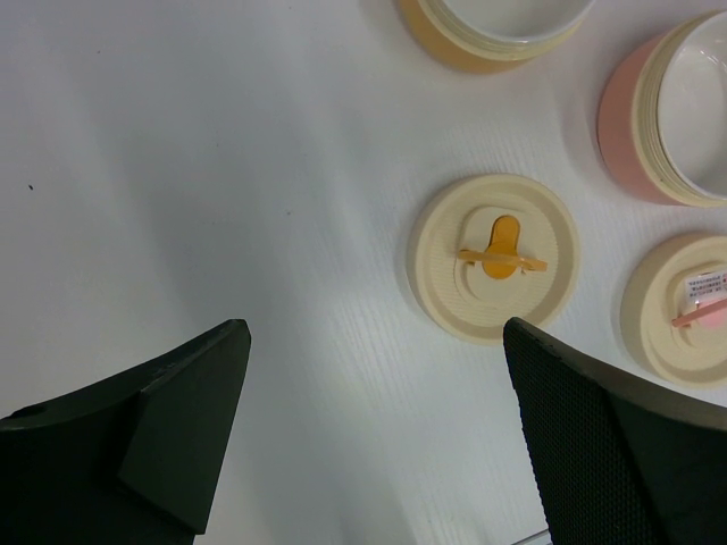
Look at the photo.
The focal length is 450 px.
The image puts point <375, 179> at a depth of 11.4 inches.
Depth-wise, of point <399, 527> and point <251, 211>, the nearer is point <251, 211>.
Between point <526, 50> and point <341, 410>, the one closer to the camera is point <526, 50>.
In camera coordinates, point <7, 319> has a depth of 10.6 inches.
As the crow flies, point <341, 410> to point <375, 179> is 6.3 inches.
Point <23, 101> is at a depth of 10.0 inches.
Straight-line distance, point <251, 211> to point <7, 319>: 6.4 inches.
